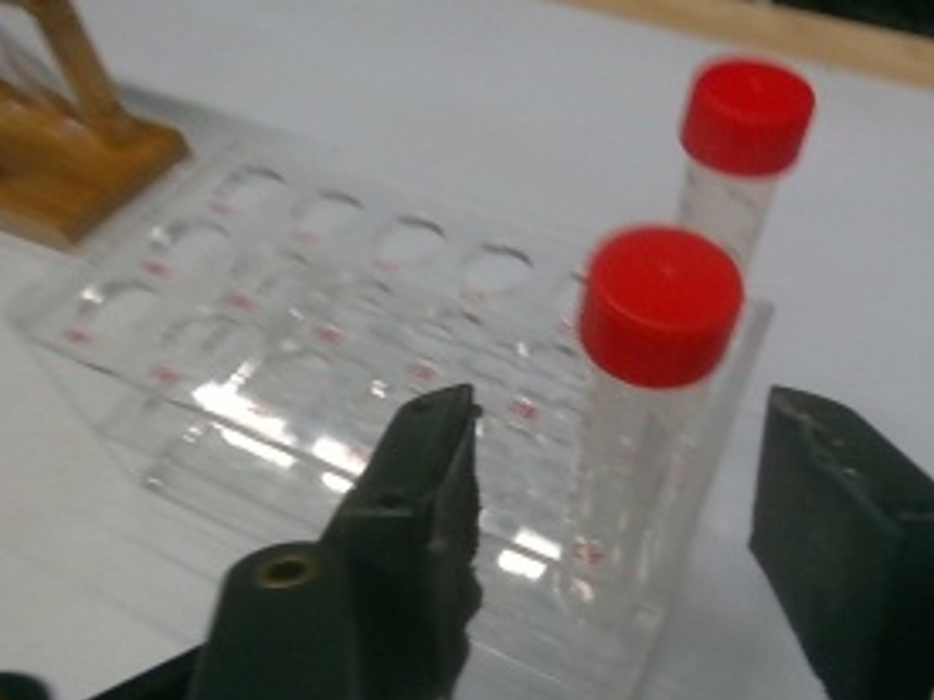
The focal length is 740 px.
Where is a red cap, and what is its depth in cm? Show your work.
Location: (663, 280)
Endpoints: (646, 386), (676, 229)
Size in pixels = √((676 - 646)² + (386 - 229)²) = 160 px
True size ≈ 2.1 cm
Distance = focal length × true size / size in pixels = 740 × 2.1 / 160 = 9.7 cm
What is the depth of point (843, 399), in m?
0.242
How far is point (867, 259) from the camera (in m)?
0.283
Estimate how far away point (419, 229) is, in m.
0.185
